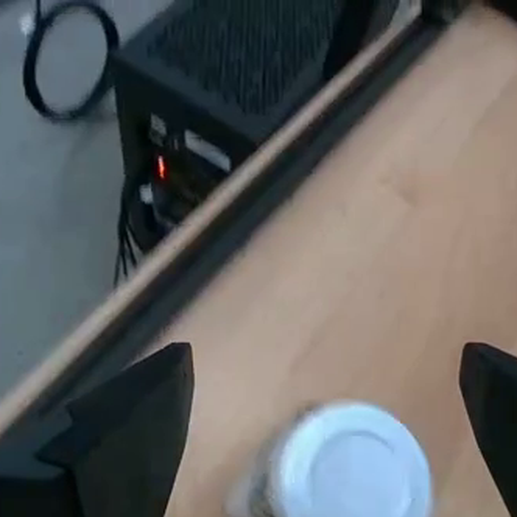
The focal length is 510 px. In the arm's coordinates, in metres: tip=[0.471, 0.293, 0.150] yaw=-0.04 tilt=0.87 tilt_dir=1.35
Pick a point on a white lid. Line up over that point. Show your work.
White lid: pixel (354, 475)
Where the gripper would land: (237, 472)
Offset right in the image ≈ 0.019 m
Offset up in the image ≈ -0.015 m
Image right, in the arm's axes = (cos(yaw), sin(yaw)) = (cos(-0.04), sin(-0.04)) = (0.999, -0.040)
Image up, in the arm's axes = (-sin(yaw), cos(yaw)) = (0.040, 0.999)
Move = offset right · image right + offset up · image up = 0.019 · (0.999, -0.040) + (-0.015) · (0.040, 0.999) = (0.018, -0.016) m
New position = tip + move = (0.471, 0.293) + (0.018, -0.016) = (0.489, 0.277) m
Length of the move = √(0.018² + (-0.016)²) = 0.024 m
Lined up before the move (within 0.02 m)? 0.024 ≥ 0.02, so no
